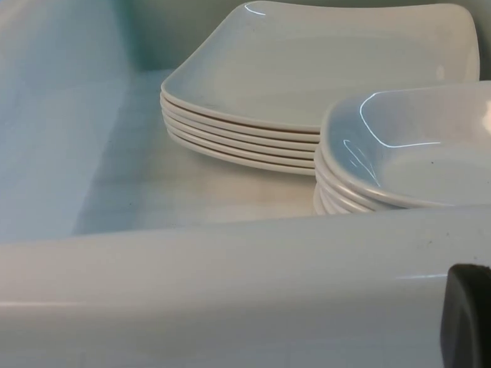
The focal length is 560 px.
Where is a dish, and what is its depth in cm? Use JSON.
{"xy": [285, 59], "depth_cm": 50.0}
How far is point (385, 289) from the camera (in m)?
0.129
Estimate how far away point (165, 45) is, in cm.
60.4
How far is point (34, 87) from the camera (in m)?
0.351
